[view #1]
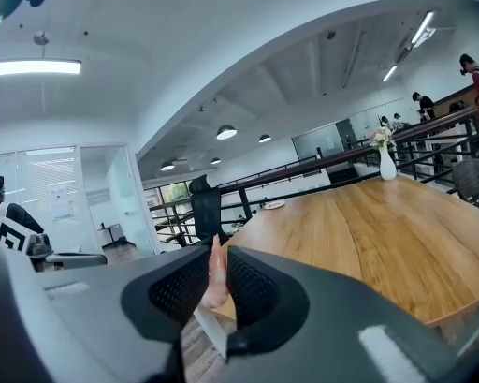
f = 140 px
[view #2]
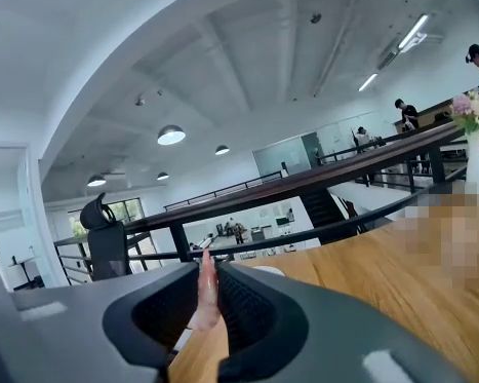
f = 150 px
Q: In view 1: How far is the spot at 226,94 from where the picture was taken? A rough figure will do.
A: roughly 3.7 m
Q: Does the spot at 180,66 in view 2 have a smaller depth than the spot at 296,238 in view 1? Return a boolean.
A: false
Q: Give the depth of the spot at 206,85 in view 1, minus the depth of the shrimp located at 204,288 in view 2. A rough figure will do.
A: 1.2 m
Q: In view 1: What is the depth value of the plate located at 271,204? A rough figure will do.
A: roughly 1.1 m
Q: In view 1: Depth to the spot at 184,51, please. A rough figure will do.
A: roughly 1.4 m
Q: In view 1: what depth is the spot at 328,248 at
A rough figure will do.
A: roughly 0.4 m
